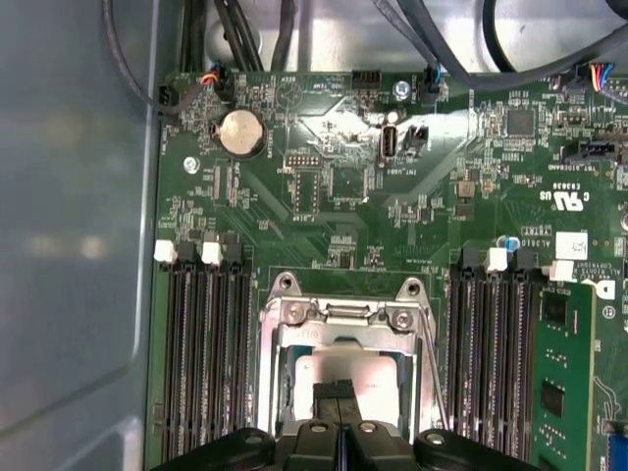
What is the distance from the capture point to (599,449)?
0.530ft

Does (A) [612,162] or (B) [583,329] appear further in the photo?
(A) [612,162]

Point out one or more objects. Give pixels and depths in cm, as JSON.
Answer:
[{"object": "dull silver square cpu", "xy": [378, 384], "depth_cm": 16.1}]

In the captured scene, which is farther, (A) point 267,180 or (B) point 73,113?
(A) point 267,180

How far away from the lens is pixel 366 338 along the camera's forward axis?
0.16 meters

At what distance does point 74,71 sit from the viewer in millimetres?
127

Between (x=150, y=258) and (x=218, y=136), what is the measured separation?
63 millimetres

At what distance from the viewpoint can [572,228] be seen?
16.5cm

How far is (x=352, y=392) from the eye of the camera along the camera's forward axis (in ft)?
0.47

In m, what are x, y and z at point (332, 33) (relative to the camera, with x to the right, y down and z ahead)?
(0.010, -0.102, 0.191)

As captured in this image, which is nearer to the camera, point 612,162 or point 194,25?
point 612,162

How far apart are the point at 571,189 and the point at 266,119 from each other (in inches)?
5.40

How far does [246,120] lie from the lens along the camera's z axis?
173 millimetres

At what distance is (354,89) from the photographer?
17.5 cm

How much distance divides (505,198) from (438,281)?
46mm

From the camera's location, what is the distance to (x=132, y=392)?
0.17 m

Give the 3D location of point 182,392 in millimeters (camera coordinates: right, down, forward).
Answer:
(-59, 69, 175)

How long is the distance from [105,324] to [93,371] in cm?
1.7
